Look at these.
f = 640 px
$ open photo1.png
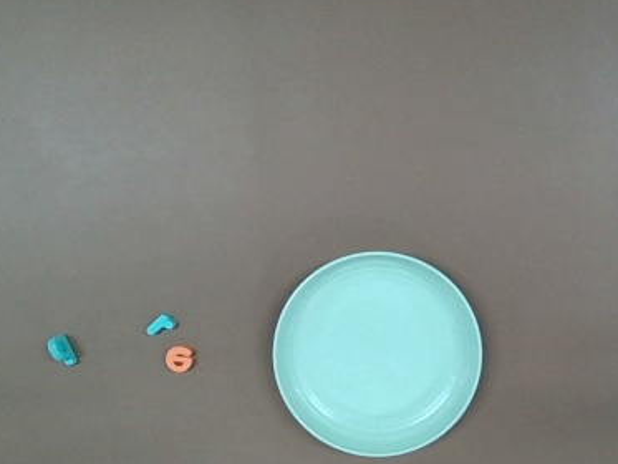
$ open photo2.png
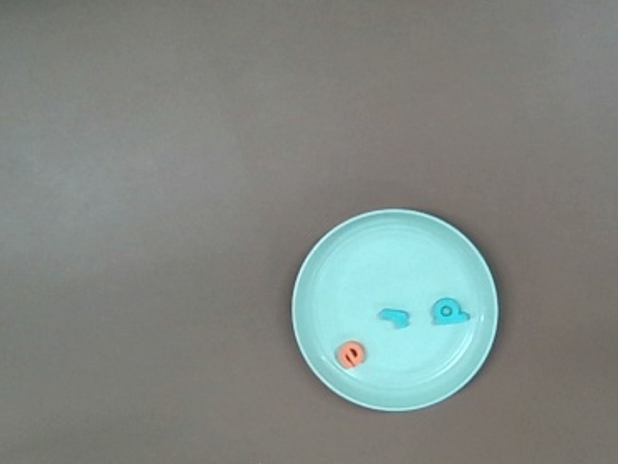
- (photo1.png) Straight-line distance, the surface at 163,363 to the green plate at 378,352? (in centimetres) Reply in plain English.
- The real-world distance between the surface at 163,363 and the green plate at 378,352 is approximately 21 centimeters.
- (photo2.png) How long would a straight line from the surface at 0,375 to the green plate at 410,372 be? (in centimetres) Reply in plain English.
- The segment joining the surface at 0,375 and the green plate at 410,372 has a length of 43 centimeters.
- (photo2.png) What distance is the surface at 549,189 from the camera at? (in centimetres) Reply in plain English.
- The distance from the camera to the surface at 549,189 comes out to 60 centimeters.
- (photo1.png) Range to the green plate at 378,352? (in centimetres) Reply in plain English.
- The camera sees the green plate at 378,352 at a depth of 62 centimeters.
